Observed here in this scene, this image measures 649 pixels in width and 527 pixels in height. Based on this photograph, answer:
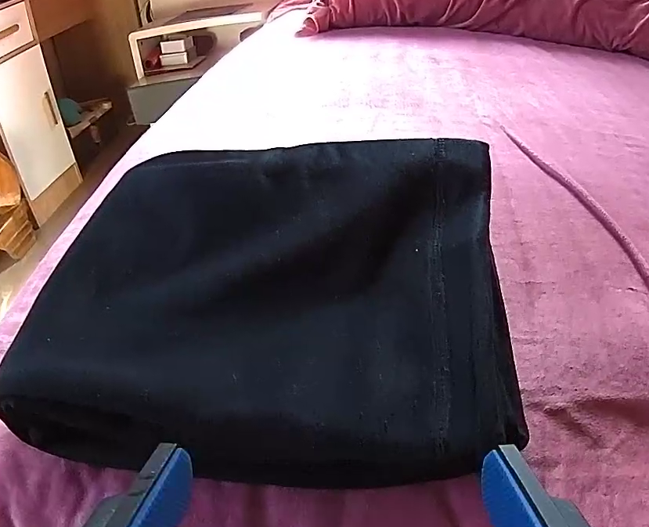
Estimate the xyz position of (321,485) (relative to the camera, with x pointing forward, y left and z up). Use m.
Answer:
(0.218, 0.002, -0.108)

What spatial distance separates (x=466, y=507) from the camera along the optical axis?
0.21 m

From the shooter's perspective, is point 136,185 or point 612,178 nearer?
point 136,185

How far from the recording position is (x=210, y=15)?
1.57 meters

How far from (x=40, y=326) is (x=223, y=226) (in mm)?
124

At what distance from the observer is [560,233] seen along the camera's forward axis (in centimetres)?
35.6

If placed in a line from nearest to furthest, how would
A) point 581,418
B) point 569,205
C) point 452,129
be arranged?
1. point 581,418
2. point 569,205
3. point 452,129

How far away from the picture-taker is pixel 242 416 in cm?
19.4

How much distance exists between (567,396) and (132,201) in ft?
1.00

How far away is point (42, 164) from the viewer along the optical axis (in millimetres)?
1363

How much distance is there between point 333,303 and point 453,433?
3.64 inches

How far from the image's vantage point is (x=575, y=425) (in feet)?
0.75

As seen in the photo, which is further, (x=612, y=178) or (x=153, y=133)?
(x=153, y=133)

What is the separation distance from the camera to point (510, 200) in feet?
1.30

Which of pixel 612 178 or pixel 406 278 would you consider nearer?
pixel 406 278

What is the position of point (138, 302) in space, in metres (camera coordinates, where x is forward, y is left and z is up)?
(0.252, 0.103, -0.020)

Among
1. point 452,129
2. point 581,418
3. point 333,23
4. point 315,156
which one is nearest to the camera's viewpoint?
point 581,418

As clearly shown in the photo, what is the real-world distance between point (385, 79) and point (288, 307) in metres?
0.54

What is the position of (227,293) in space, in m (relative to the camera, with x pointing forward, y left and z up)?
(0.250, 0.051, -0.015)

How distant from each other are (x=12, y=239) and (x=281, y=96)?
3.361 feet

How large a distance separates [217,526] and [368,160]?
225mm

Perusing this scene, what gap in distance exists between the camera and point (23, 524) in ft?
0.69

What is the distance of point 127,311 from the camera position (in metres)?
0.25
